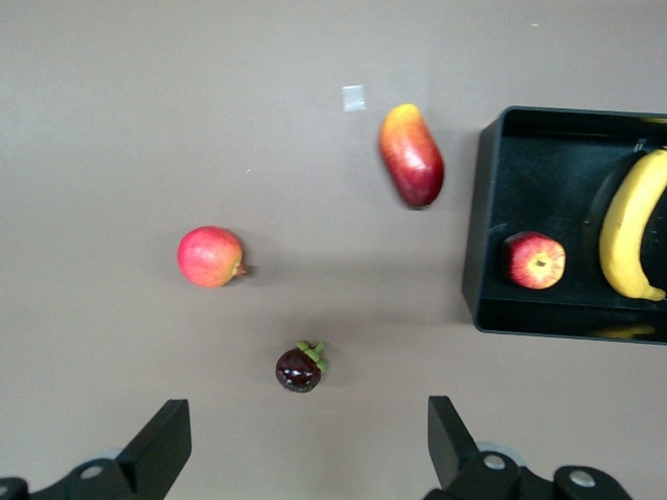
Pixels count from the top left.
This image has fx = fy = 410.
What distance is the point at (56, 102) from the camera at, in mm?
525 millimetres
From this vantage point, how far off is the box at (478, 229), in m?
0.469 metres
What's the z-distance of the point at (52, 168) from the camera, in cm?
54.2 centimetres
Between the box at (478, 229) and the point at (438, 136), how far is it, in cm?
13.0 centimetres
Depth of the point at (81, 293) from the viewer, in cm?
57.6 centimetres
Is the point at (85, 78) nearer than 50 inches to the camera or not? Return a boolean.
true
